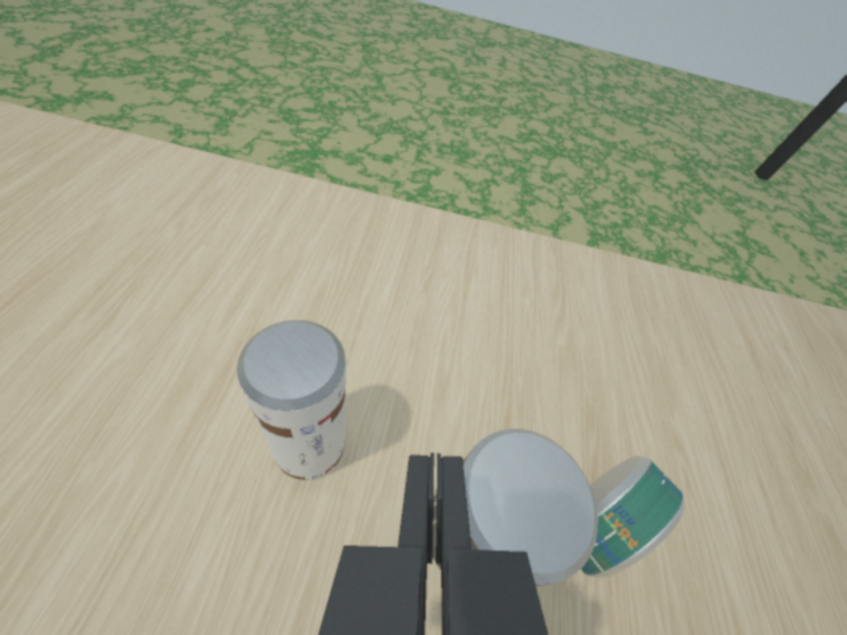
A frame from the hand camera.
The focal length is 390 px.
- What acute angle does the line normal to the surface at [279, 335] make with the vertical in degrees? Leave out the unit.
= 0
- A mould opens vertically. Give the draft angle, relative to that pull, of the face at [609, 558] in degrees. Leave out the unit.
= 28
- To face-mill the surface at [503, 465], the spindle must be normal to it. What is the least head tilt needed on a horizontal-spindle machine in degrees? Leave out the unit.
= 90
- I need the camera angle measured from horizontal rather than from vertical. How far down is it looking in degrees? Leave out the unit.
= 52
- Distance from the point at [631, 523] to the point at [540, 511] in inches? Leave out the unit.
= 3
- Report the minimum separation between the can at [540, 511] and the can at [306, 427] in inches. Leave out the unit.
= 3
